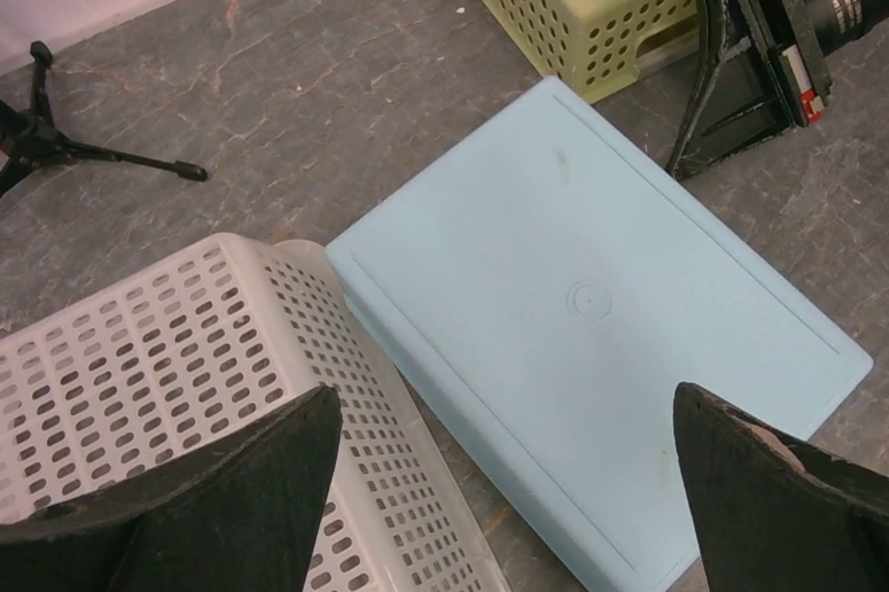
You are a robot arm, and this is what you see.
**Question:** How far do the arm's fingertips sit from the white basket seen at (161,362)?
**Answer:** 24.8 cm in a straight line.

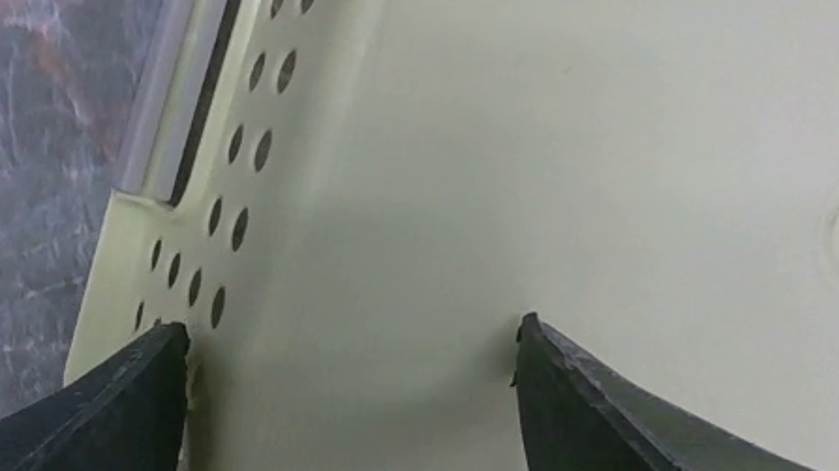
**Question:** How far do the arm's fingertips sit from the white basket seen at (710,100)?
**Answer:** 8.4 cm in a straight line.

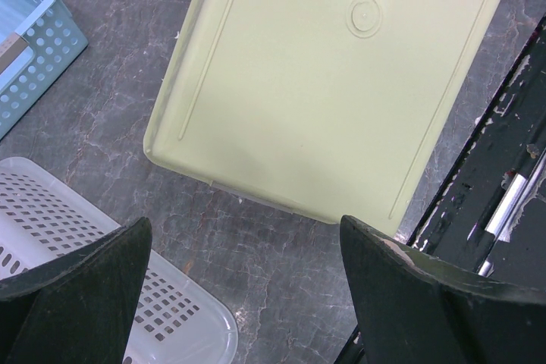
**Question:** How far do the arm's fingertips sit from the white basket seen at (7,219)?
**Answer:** 22.7 cm in a straight line.

